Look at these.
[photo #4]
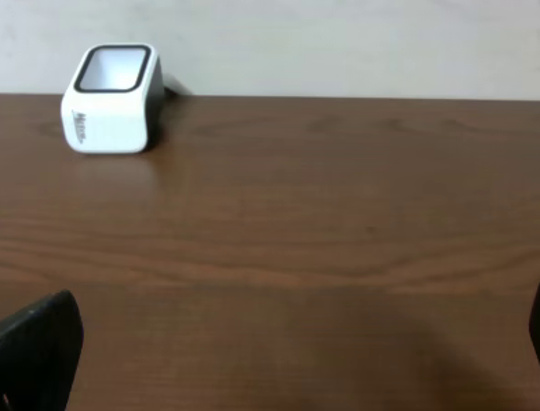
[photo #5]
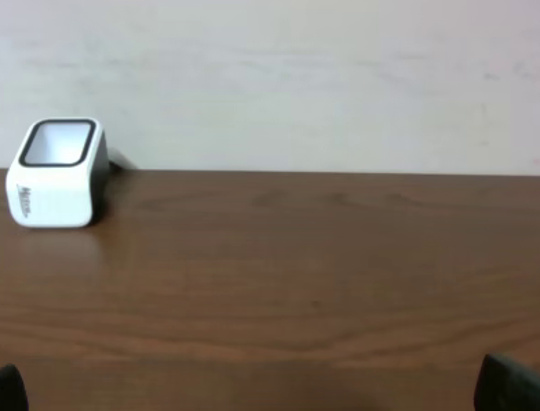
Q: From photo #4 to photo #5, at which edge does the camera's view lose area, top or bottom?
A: Bottom
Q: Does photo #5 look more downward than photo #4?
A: No
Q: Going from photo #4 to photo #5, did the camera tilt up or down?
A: Up
